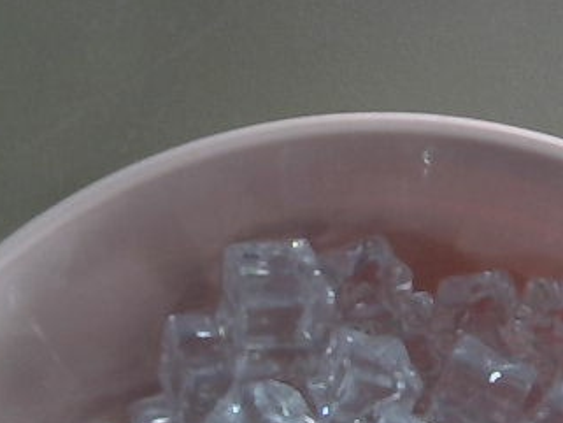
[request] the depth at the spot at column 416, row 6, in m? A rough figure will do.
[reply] 0.24
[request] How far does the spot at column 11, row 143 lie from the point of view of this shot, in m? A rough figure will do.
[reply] 0.25
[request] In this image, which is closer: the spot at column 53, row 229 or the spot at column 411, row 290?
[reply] spot at column 53, row 229
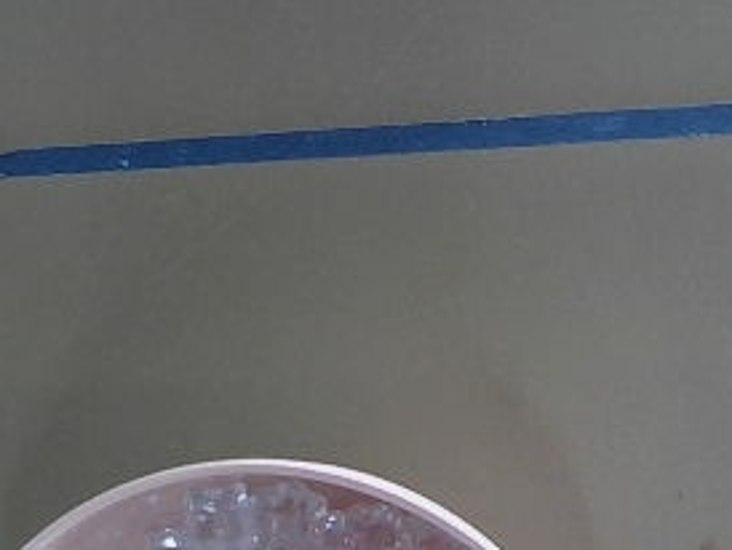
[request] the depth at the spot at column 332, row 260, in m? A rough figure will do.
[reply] 0.43
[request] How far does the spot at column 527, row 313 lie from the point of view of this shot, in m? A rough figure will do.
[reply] 0.42
